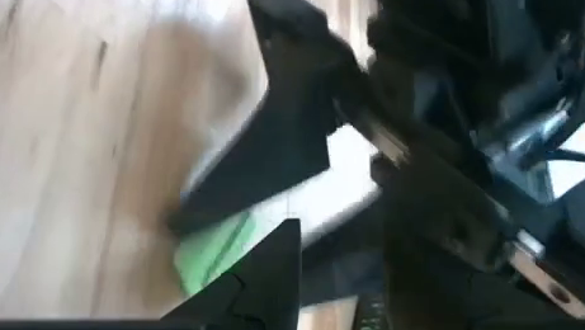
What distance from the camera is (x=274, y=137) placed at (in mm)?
150

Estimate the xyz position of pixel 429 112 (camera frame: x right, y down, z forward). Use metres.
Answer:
(0.042, -0.016, 0.126)

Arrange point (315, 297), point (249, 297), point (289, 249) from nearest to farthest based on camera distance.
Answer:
point (249, 297) → point (289, 249) → point (315, 297)

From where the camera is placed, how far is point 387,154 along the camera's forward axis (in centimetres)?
13.9

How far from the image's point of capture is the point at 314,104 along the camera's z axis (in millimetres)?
152

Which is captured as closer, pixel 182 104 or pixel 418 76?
pixel 418 76

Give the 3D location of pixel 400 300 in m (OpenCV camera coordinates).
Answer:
(0.023, 0.029, 0.086)

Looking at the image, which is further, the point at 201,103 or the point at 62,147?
the point at 201,103

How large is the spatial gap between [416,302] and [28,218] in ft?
0.30

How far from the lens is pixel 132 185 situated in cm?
13.4

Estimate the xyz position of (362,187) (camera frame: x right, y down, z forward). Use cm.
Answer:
(6.6, 2.1, 39.0)

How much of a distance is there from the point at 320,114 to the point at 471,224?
0.220 ft

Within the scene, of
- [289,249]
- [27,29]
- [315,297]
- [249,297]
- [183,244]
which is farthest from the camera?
[183,244]

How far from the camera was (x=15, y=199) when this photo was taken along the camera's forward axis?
0.326 feet

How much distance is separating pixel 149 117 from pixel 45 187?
1.78 inches

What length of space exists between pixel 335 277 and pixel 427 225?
3.2cm

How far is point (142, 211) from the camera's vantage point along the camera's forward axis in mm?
137

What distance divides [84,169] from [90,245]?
0.02 m

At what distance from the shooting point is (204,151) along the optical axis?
0.559ft

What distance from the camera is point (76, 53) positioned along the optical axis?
11.9cm

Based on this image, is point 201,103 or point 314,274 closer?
point 314,274

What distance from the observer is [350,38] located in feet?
1.38

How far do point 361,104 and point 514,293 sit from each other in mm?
91
